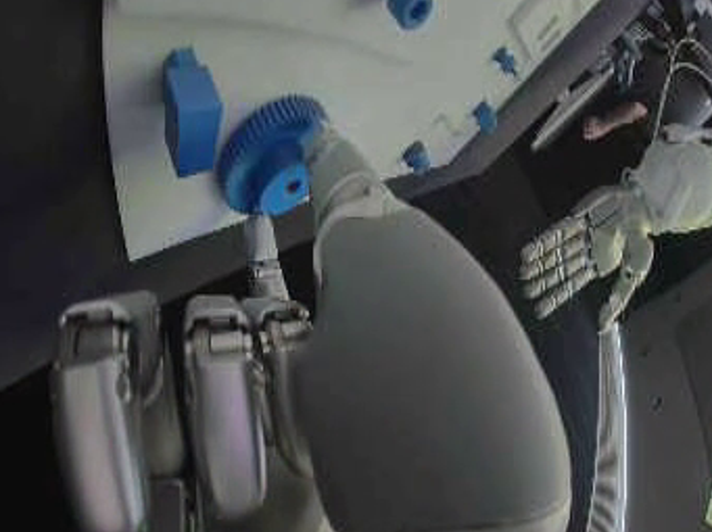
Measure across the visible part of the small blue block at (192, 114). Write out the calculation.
Physical size ≈ 3.0 cm
Edge pixels: (188, 48), (197, 173)
Size in pixels = √((197 - 188)² + (173 - 48)²) = 125 px
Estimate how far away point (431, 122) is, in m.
0.224
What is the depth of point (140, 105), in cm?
7.2
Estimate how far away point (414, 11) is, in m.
0.076
